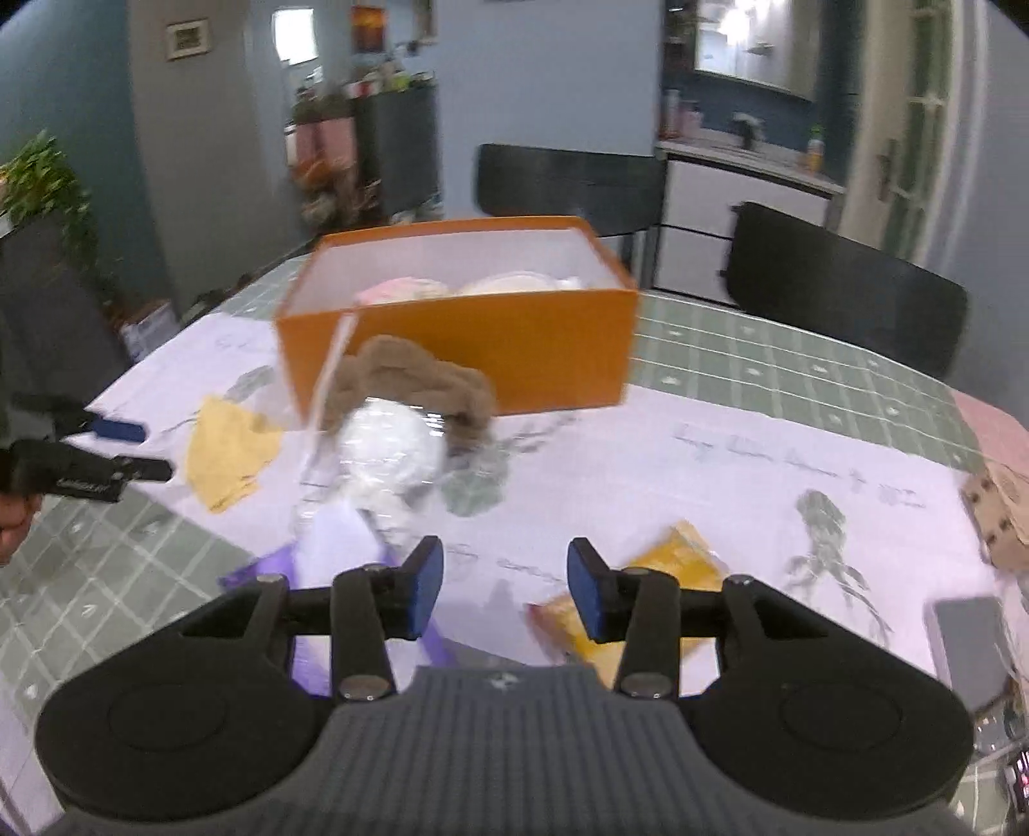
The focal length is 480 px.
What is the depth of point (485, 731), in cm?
4.7
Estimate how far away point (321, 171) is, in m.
2.366
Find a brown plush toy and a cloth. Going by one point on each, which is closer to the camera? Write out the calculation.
Brown plush toy: pixel (398, 370), depth ~ 32.2 cm
Cloth: pixel (233, 442), depth ~ 39.7 cm
Depths: 32.2 < 39.7
Answer: brown plush toy
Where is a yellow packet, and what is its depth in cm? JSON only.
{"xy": [680, 555], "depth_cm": 27.6}
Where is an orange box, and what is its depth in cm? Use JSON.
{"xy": [555, 349], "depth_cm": 38.8}
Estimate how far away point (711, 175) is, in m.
1.560
